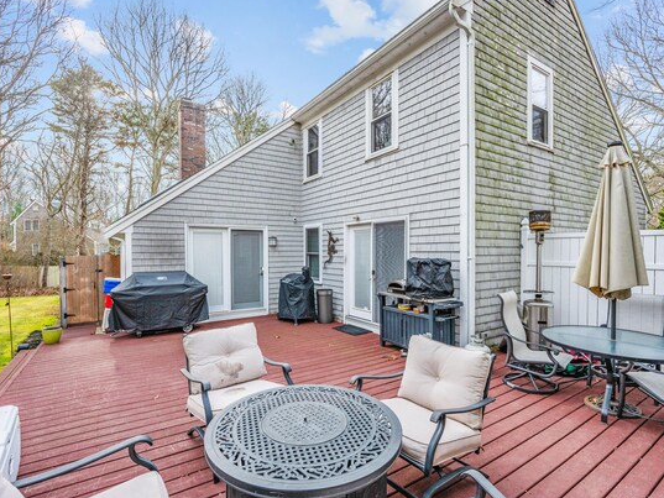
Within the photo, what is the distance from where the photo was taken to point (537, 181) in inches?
240

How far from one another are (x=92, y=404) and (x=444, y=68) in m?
6.33

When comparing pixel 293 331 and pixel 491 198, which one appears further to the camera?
pixel 293 331

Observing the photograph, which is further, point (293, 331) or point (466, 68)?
point (293, 331)

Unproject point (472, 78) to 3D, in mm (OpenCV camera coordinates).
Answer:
(2029, -2459, 4997)

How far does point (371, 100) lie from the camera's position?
22.2ft

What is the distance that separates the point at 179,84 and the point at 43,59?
4.21 meters

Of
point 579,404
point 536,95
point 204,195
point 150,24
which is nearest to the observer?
point 579,404

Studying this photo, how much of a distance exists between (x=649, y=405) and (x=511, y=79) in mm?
4860

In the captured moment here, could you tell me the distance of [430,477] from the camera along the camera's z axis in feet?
7.71

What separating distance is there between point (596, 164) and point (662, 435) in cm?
622

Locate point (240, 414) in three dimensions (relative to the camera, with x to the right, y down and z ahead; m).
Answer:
(-0.52, 0.93, 1.93)

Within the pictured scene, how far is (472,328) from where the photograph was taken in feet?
16.7

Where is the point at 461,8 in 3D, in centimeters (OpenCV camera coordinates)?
(183, -341, 490)

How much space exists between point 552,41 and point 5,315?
46.7 ft

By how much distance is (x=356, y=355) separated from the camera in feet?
17.0

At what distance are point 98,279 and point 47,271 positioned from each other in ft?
34.2

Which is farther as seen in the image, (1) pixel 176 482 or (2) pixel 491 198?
(2) pixel 491 198

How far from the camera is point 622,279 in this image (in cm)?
331

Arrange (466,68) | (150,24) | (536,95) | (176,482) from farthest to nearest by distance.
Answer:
(150,24) > (536,95) > (466,68) > (176,482)

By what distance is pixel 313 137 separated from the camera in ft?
28.6

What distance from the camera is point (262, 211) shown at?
27.7 feet

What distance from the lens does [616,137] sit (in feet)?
26.3
